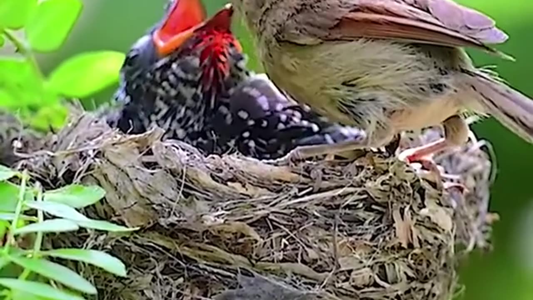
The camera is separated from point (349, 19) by 0.483 m.
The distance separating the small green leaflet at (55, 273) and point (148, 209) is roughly 0.113 m.
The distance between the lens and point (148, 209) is 0.450 m.
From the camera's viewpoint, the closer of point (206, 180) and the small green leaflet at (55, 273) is the small green leaflet at (55, 273).
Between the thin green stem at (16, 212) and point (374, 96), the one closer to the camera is the thin green stem at (16, 212).
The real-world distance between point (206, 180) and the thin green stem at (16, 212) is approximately 0.116 m.
